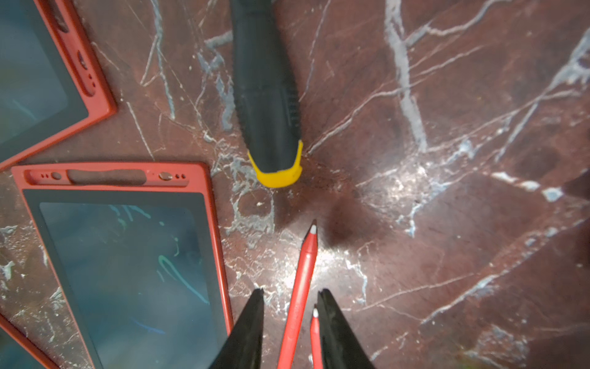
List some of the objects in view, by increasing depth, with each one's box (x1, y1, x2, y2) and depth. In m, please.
black yellow screwdriver handle: [230, 0, 303, 188], 0.074 m
red stylus pen: [277, 220, 318, 369], 0.111 m
red stylus pen: [310, 307, 323, 369], 0.130 m
red LCD writing tablet: [12, 163, 232, 369], 0.139 m

